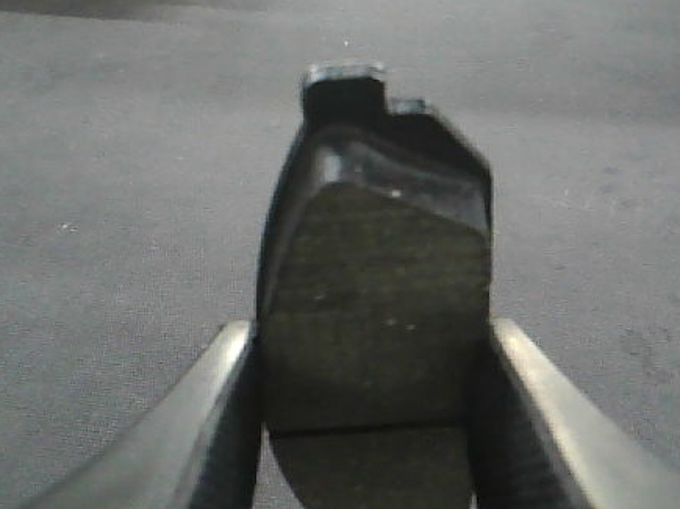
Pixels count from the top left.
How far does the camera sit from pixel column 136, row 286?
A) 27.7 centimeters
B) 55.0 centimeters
B
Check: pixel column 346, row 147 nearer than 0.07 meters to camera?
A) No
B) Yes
A
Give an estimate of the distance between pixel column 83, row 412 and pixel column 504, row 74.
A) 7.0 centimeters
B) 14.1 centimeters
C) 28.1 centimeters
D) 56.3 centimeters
D
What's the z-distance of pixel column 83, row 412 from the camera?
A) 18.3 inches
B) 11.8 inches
A
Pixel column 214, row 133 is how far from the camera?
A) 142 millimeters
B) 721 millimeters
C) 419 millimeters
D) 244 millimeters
B
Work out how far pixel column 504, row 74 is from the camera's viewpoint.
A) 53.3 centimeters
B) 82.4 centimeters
B
